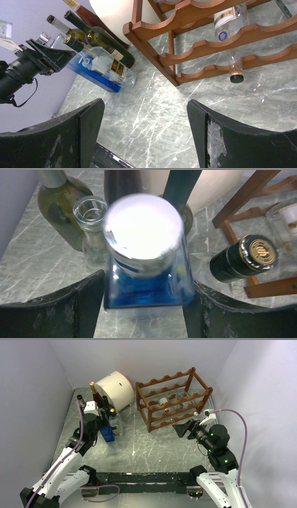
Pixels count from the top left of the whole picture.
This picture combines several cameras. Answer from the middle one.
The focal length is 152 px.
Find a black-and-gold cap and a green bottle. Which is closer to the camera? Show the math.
Black-and-gold cap: at (247, 257), depth ≈ 10.2 cm
Green bottle: at (61, 208), depth ≈ 18.8 cm
Comparison: 10.2 < 18.8
Closer: black-and-gold cap
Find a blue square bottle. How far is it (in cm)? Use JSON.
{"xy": [147, 285], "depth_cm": 11.8}
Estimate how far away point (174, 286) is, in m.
0.118
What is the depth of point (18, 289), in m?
0.331
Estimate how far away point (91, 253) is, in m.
0.174
